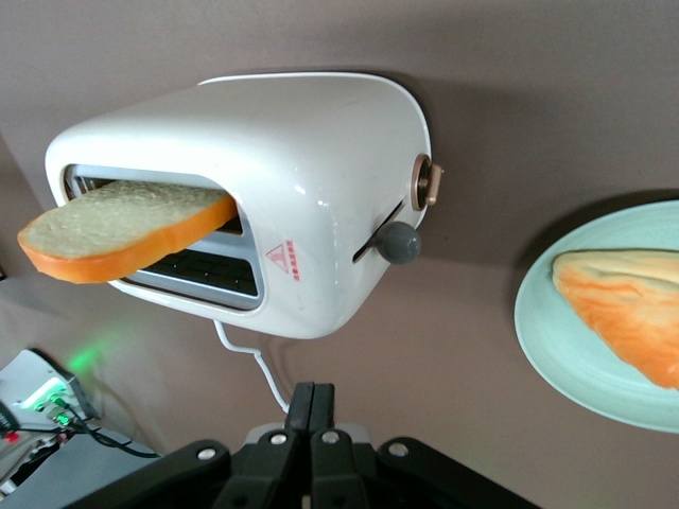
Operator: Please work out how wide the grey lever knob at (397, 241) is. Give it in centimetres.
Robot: 2.3 centimetres
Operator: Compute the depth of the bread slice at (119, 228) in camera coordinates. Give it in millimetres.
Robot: 203 millimetres
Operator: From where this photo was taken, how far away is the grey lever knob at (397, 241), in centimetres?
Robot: 20.9 centimetres
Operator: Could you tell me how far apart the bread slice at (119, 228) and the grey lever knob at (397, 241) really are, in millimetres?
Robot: 140 millimetres
